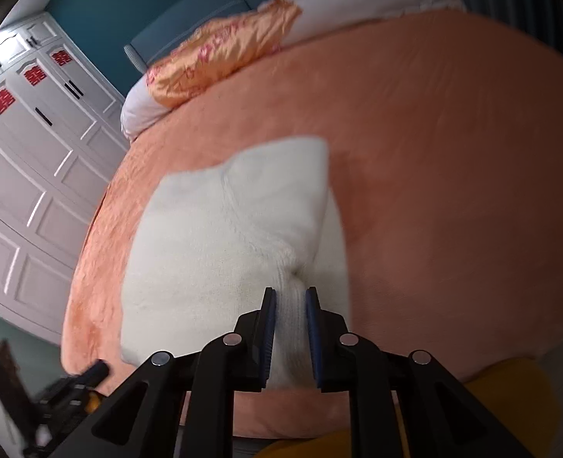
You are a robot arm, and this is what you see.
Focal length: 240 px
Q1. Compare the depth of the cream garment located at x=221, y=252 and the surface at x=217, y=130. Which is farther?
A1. The surface at x=217, y=130.

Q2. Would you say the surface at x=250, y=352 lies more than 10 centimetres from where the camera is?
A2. nope

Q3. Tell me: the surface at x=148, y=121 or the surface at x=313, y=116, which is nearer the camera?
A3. That would be the surface at x=313, y=116.

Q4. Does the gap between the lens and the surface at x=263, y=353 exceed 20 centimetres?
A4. nope

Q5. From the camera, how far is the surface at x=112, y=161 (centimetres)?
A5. The surface at x=112, y=161 sits about 149.4 centimetres away.

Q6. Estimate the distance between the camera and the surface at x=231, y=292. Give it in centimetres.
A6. Estimated at 15.9 centimetres.

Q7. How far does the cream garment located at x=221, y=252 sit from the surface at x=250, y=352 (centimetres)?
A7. Somewhere around 11.3 centimetres.

